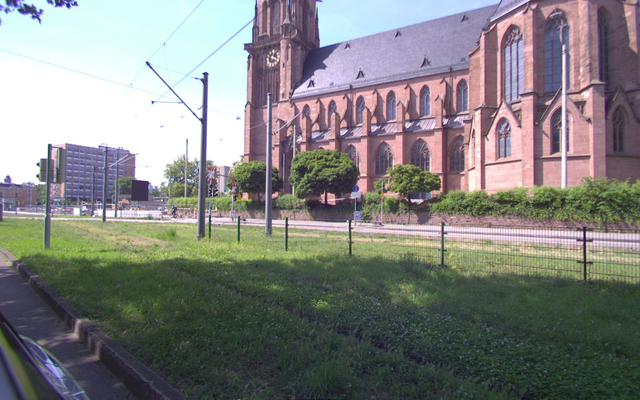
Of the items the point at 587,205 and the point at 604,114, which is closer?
the point at 587,205

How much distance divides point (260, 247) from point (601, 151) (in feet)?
98.6

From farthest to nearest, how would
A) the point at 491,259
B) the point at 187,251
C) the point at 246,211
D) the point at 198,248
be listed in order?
the point at 246,211 → the point at 198,248 → the point at 187,251 → the point at 491,259

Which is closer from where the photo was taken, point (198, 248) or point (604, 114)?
point (198, 248)

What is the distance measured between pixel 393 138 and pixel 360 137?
4.65m

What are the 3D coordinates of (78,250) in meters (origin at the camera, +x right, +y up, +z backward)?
(-7.33, -1.56, -10.32)

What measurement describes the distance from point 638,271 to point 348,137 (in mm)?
43523

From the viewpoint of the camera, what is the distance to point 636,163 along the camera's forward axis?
1103 inches

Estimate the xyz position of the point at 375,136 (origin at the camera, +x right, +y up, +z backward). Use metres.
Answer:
(8.59, 8.65, -47.54)

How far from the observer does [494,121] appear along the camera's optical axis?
108ft

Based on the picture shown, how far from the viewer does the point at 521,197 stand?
2530 cm

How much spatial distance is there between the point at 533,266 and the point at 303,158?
3081cm

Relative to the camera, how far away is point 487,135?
33.5 m

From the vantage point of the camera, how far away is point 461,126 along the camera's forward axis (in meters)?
42.2

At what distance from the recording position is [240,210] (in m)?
46.7

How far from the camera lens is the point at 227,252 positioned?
10.8m

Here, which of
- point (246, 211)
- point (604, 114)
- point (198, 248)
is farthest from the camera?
point (246, 211)

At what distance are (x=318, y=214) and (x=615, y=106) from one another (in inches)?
1120

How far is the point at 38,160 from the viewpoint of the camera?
10.4 metres

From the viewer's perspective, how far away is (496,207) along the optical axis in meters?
26.3

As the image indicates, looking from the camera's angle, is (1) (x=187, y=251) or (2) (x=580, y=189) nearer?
(1) (x=187, y=251)

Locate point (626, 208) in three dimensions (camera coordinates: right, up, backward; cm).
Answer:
(2020, -62, -2154)

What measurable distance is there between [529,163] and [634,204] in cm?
896
